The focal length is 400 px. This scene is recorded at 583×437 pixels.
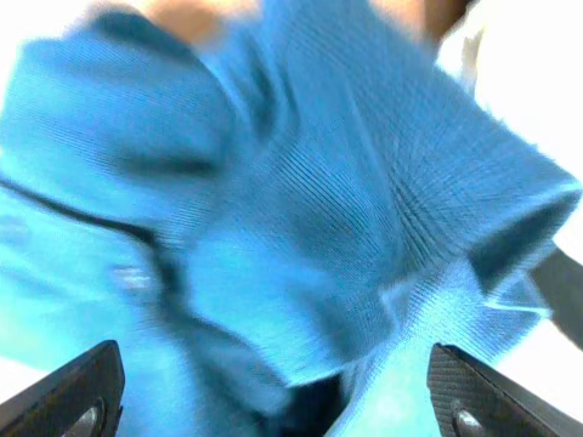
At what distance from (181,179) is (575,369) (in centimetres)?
22.2

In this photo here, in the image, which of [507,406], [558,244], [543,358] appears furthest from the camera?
[543,358]

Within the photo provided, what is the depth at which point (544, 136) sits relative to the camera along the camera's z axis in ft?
0.537

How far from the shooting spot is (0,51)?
0.727ft

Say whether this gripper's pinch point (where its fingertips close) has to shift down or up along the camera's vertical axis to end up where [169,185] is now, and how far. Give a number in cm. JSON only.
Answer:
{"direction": "up", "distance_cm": 5.0}

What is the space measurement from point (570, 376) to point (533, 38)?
169 mm

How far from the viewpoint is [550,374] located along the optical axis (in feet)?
0.680

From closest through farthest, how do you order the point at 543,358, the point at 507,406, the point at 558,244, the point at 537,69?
the point at 507,406 → the point at 537,69 → the point at 558,244 → the point at 543,358

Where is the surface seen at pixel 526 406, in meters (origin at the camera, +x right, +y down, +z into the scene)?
(0.038, 0.030, 0.064)

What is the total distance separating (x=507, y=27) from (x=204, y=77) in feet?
0.416

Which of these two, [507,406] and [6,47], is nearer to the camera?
[507,406]

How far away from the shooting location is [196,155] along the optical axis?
7.28 inches

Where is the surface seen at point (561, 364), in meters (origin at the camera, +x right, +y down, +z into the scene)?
(0.140, 0.076, 0.205)

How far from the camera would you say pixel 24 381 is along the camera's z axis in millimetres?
280

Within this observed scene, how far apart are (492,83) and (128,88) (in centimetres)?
16.0

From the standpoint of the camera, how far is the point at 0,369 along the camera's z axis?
0.924 ft

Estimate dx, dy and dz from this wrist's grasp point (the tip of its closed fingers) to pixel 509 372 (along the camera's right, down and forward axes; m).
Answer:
(0.118, 0.048, 0.116)

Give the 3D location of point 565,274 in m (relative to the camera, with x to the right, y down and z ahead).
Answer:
(0.131, 0.027, 0.189)

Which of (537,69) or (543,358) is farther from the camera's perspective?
(543,358)

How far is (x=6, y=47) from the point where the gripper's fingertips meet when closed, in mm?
244

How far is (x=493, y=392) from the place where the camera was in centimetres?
6.9

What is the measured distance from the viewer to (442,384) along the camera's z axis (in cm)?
8.9

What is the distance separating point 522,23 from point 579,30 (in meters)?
0.020

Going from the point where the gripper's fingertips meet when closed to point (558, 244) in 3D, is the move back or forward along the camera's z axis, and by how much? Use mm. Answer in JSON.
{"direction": "forward", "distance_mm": 88}

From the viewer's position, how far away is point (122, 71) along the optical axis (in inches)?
7.07
